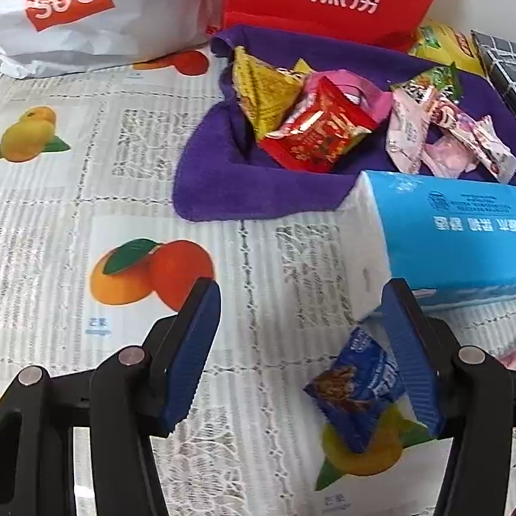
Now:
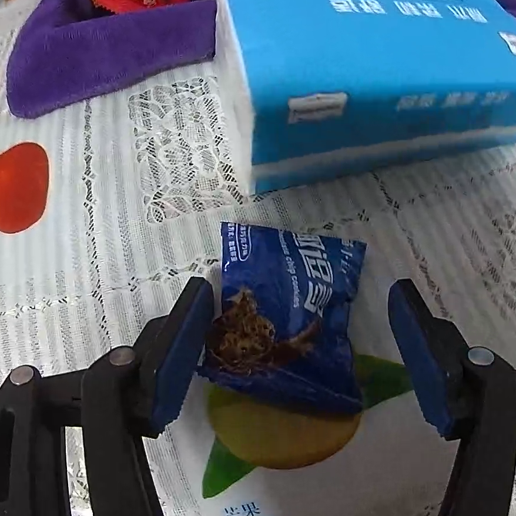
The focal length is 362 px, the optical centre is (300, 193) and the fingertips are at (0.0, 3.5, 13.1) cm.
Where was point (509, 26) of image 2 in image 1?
out of view
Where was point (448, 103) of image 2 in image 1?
[484, 290]
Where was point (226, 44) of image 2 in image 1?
[364, 225]
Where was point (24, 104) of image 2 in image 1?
[191, 210]
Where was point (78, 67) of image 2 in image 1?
[244, 198]
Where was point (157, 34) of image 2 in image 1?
[307, 190]
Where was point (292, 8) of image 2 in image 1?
[414, 224]
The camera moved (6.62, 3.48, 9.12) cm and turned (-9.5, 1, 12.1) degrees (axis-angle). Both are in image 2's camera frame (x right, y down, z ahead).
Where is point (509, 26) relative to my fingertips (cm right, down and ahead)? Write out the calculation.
Match in image 1: out of view, so can't triangulate
Depth ≈ 14.3 cm
Right of the camera ≈ 10.3 cm
Down from the camera ≈ -8.2 cm
From the fingertips = (right, down, depth) − fingertips = (10.3, -8.2, 14.3) − (0.0, 3.5, 13.1) = (10.3, -11.7, 1.2) cm
If I closed now, would that point be between the fingertips? no
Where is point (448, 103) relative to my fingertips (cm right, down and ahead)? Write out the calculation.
Match in image 1: (484, 290)
Lens distortion: too large to triangulate
Depth ≈ 12.3 cm
Right of the camera ≈ 5.5 cm
Down from the camera ≈ -3.3 cm
From the fingertips = (right, down, depth) − fingertips = (5.5, -3.3, 12.3) − (0.0, 3.5, 13.1) = (5.5, -6.8, -0.8) cm
If I closed now, would that point be between the fingertips? no
